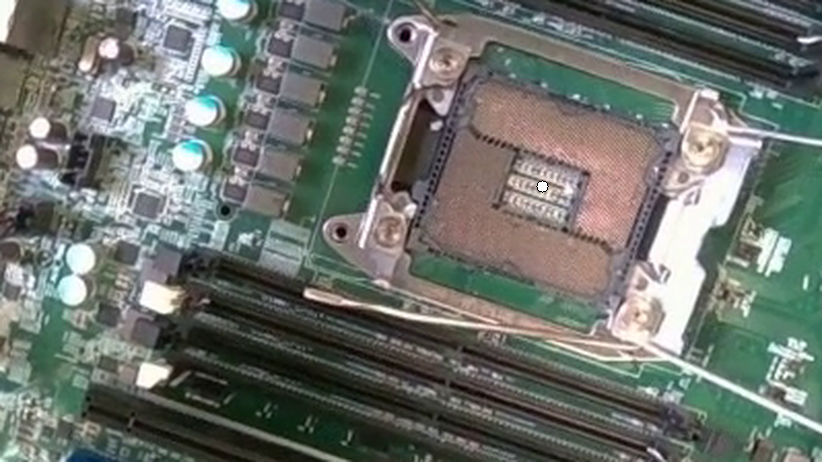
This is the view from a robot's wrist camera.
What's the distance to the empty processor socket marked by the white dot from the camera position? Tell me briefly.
The depth is 0.217 m.

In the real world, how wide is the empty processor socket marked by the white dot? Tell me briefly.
It measures about 0.058 m.

